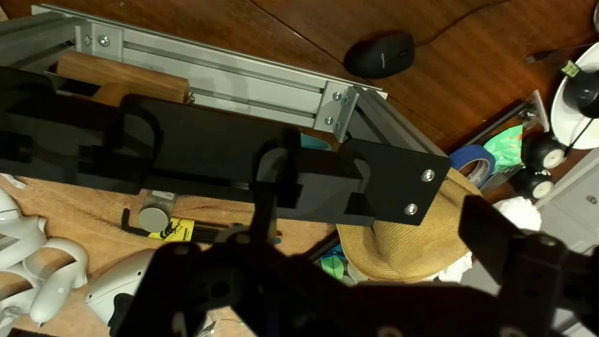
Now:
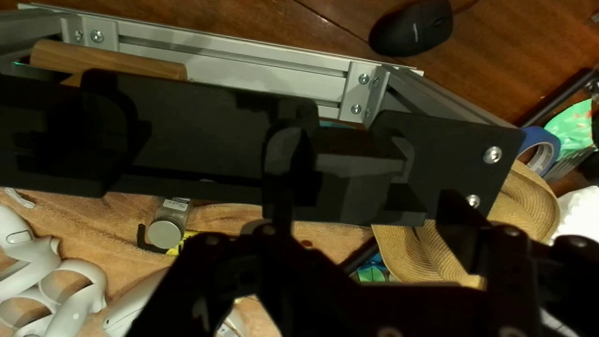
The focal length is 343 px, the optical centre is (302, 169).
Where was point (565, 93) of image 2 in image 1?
[501, 119]
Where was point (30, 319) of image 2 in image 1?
[9, 292]
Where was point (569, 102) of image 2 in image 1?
[504, 126]
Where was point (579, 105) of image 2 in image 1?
[512, 129]
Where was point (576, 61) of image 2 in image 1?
[512, 93]
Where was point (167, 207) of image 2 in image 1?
[155, 195]
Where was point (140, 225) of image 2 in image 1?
[125, 210]
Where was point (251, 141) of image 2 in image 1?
[247, 155]
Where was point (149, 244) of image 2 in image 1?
[135, 227]
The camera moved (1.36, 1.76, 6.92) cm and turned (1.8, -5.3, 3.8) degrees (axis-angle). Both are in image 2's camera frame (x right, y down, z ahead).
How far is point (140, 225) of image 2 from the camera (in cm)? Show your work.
In image 1: (125, 210)
Lens distortion: small
Without the rotation = (125, 210) rotated by (-1.8, 5.3, -3.8) degrees = (166, 229)
Parallax in x = 166 - 140 = 26 px
Pixels from centre = 166 - 302 = -136 px
Depth = (focal length · move right - pixels from centre · move ahead) / parallax = (343 · 1.36 - (-136) · 6.92) / 26 = (466.48 - (-941.12)) / 26 = 1407.6 / 26 = 54.1 cm
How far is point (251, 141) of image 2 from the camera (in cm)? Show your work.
In image 1: (247, 155)
Lens distortion: small
Without the rotation = (247, 155) rotated by (-1.8, 5.3, -3.8) degrees = (279, 168)
Parallax in x = 279 - 251 = 28 px
Pixels from centre = 279 - 302 = -23 px
Depth = (focal length · move right - pixels from centre · move ahead) / parallax = (343 · 1.36 - (-23) · 6.92) / 28 = (466.48 - (-159.16)) / 28 = 625.64 / 28 = 22.3 cm
